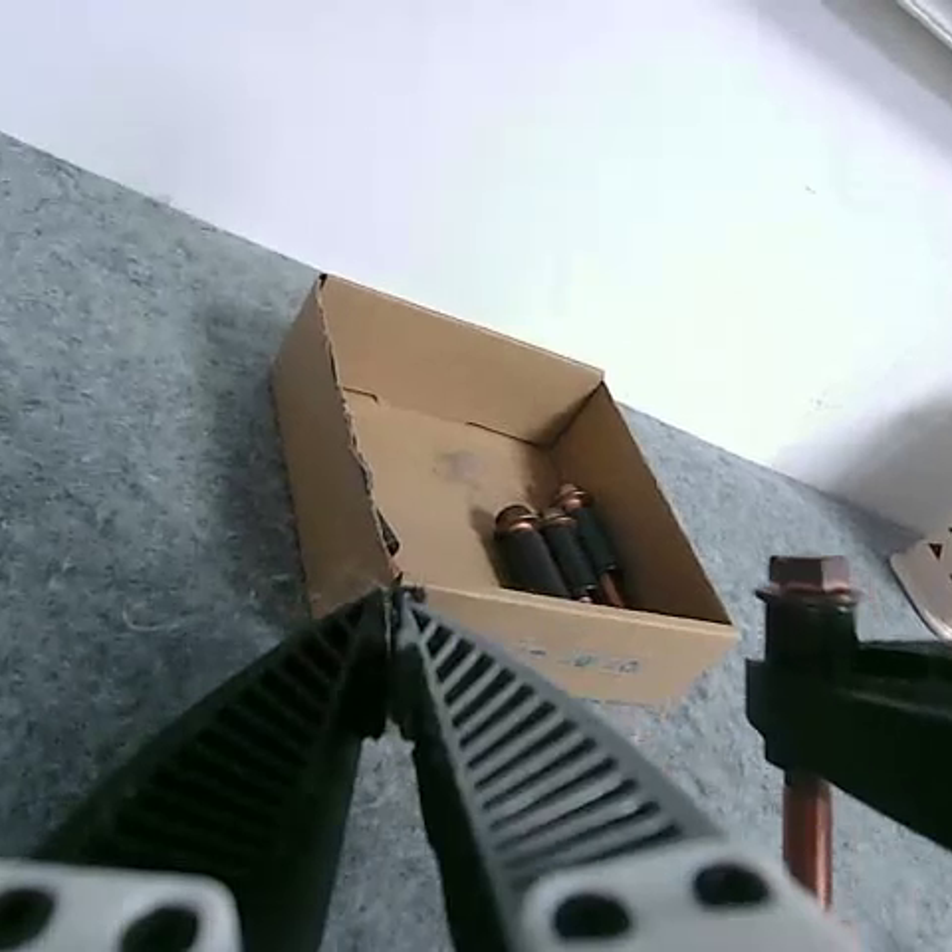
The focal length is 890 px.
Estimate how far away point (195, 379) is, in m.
0.348
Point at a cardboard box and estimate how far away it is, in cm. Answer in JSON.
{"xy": [429, 417], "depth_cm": 41.5}
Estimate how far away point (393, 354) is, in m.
0.384
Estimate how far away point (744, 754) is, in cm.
36.8
